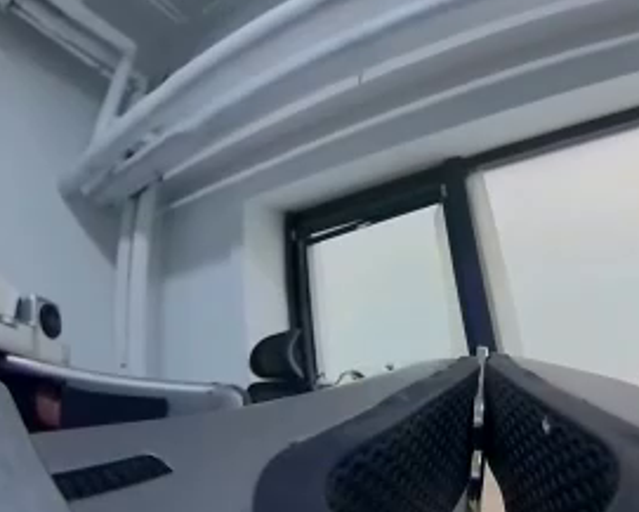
Q1. In three-dimensional space, how far apart are pixel [255, 241] and pixel [526, 22]?
A) 42.1 feet
B) 4.8 feet
C) 20.4 feet
D) 9.9 feet
A1. B

Q2. Is the camera more than 2 feet away from pixel [192, 62]?
A) Yes
B) No
A2. A

Q3. How far away does pixel [583, 20] sit from the point where this was shot?
A) 1.4 feet
B) 4.8 feet
C) 2.6 feet
D) 0.8 feet
A3. C

